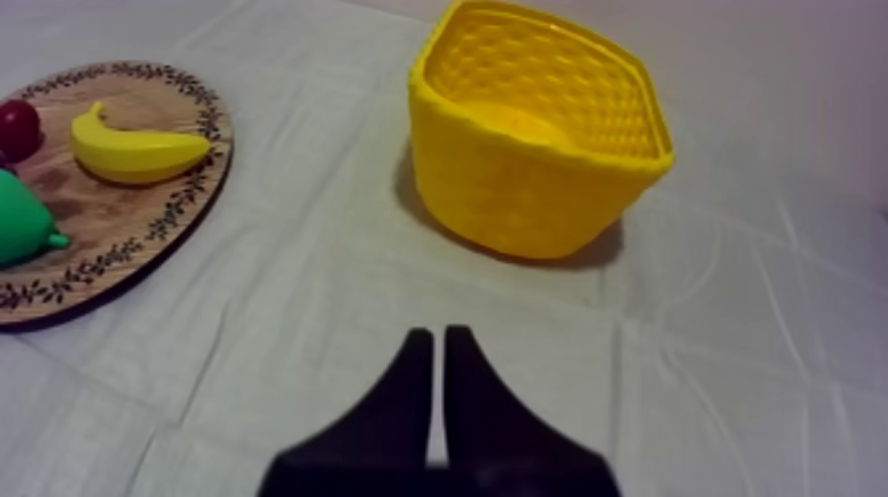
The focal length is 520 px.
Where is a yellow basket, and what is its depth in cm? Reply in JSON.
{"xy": [543, 146], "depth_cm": 27.6}
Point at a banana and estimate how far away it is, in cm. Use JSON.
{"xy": [134, 157], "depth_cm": 30.0}
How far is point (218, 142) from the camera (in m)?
0.356
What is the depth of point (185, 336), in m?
0.262
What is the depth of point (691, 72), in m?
0.579
